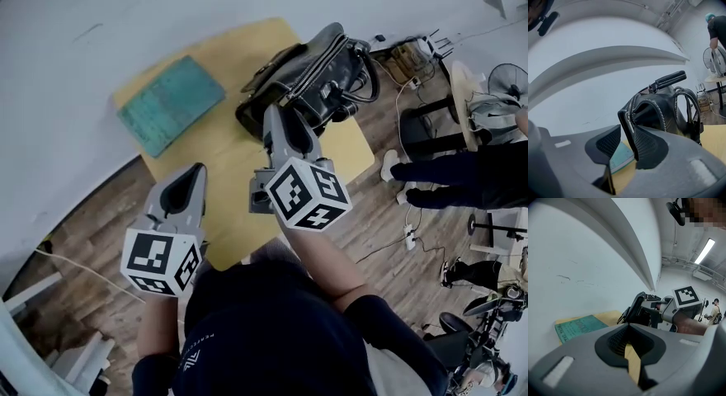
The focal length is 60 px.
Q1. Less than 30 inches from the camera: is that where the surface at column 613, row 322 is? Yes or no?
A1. Yes

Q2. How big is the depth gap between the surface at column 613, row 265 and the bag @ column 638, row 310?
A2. Estimated 7.6 inches.

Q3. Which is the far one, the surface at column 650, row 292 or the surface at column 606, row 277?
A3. The farther one is the surface at column 650, row 292.

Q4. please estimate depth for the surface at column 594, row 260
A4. It's about 12.6 inches away.

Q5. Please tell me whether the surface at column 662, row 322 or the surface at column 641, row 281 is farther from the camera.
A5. The surface at column 641, row 281 is farther.

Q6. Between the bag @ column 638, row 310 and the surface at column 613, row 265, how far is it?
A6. Just about 16.8 inches.

